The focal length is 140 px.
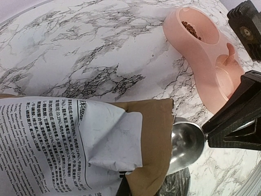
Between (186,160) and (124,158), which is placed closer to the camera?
(124,158)

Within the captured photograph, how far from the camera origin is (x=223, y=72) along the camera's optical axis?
30.5cm

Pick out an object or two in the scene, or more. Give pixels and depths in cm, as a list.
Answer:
- smooth pink plastic bowl [204, 69]: 26.2 cm

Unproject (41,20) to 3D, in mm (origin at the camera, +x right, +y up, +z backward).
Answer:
(-231, 202, -253)

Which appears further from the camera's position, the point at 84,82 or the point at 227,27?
the point at 227,27

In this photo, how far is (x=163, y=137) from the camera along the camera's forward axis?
87mm

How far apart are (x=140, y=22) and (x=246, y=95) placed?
0.285 metres

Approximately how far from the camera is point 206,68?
257 mm

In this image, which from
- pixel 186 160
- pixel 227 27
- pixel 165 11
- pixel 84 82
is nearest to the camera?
pixel 186 160

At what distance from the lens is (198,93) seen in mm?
282

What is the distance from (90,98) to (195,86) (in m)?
0.222

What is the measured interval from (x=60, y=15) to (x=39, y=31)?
65mm

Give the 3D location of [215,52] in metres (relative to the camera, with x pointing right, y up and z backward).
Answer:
(0.186, 0.109, -0.260)

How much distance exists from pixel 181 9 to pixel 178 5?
0.100 meters

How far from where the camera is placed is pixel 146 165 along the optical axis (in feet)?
0.257

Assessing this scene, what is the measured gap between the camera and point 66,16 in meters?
0.268

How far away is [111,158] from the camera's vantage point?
0.085 metres

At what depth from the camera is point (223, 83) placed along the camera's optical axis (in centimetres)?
29.7
